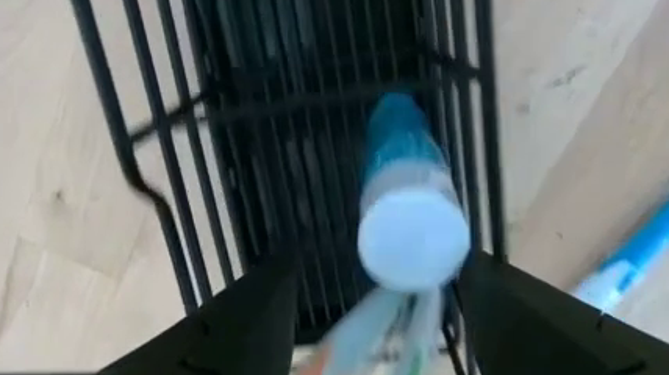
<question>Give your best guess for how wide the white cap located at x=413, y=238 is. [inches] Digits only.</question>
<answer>0.8</answer>
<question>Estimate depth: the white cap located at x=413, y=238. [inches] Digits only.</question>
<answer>3.6</answer>
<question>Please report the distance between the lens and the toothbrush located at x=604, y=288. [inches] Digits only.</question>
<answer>8.0</answer>
